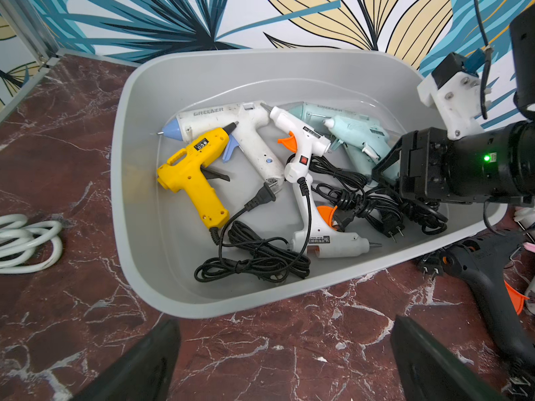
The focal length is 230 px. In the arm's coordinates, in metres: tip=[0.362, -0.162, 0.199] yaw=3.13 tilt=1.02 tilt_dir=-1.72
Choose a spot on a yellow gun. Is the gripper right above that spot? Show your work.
Yellow gun: pixel (182, 176)
Going straight down, the gripper lands at: (250, 335)
Offset right in the image: about -0.103 m
Offset up in the image: about 0.168 m
Image right, in the arm's axes = (cos(yaw), sin(yaw)) = (cos(3.13), sin(3.13)) = (-1.000, 0.012)
Image up, in the arm's axes = (-sin(yaw), cos(yaw)) = (-0.012, -1.000)
Move = offset right * image right + offset up * image up = -0.103 * (-1.000, 0.012) + 0.168 * (-0.012, -1.000) = (0.101, -0.169) m
Target = tip + move = (0.362, -0.162) + (0.101, -0.169) = (0.463, -0.331) m
Distance to move = sqrt(0.101^2 + (-0.169)^2) = 0.197 m
Lined up (within 0.02 m)? 0.197 >= 0.02, so no
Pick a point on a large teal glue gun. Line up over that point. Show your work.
Large teal glue gun: pixel (358, 131)
Going straight down, the gripper lands at: (250, 335)
Offset right in the image: about 0.147 m
Offset up in the image: about 0.266 m
Image right, in the arm's axes = (cos(yaw), sin(yaw)) = (cos(3.13), sin(3.13)) = (-1.000, 0.012)
Image up, in the arm's axes = (-sin(yaw), cos(yaw)) = (-0.012, -1.000)
Move = offset right * image right + offset up * image up = 0.147 * (-1.000, 0.012) + 0.266 * (-0.012, -1.000) = (-0.150, -0.264) m
Target = tip + move = (0.362, -0.162) + (-0.150, -0.264) = (0.212, -0.426) m
Distance to move = sqrt((-0.150)^2 + (-0.264)^2) = 0.304 m
Lined up to begin with (within 0.02 m)? 0.304 >= 0.02, so no
